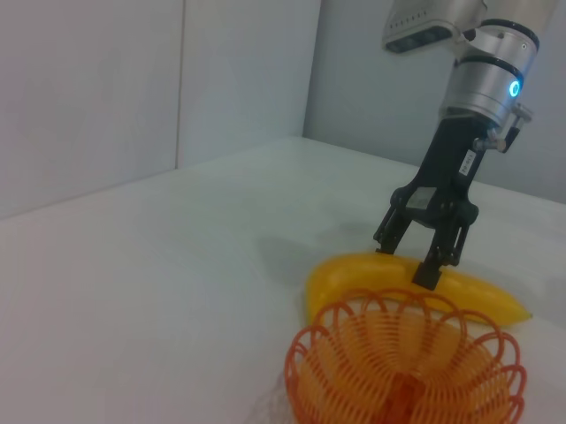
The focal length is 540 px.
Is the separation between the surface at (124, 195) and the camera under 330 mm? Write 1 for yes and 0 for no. 0
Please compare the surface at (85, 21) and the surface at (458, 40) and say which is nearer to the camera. surface at (458, 40)
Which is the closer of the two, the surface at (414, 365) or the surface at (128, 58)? surface at (414, 365)
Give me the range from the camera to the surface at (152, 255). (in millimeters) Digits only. 521
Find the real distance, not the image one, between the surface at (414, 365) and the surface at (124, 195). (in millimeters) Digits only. 419
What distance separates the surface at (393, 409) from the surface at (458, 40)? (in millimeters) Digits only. 296
